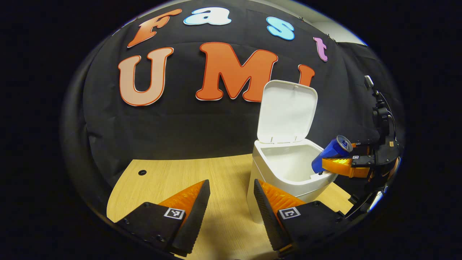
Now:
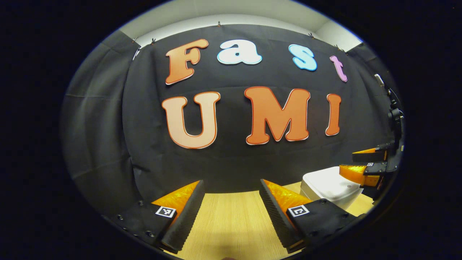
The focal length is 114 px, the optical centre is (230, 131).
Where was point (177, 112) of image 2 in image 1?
[129, 69]
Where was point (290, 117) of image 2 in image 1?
[250, 75]
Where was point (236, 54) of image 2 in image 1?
[205, 17]
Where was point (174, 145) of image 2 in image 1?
[124, 104]
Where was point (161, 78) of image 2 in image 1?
[125, 43]
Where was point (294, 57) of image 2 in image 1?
[270, 25]
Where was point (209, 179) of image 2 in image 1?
[158, 142]
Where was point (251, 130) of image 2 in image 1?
[202, 84]
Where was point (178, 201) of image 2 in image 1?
on the gripper
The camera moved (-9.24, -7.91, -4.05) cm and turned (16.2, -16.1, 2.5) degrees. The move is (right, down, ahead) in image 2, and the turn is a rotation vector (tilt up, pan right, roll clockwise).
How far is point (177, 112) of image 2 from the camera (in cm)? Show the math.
Same point in image 1: (129, 69)
Lens distortion: too large to triangulate
Depth ≈ 49.8 cm
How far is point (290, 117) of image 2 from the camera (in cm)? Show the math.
Same point in image 1: (250, 75)
Lens distortion: too large to triangulate
Depth ≈ 53.6 cm
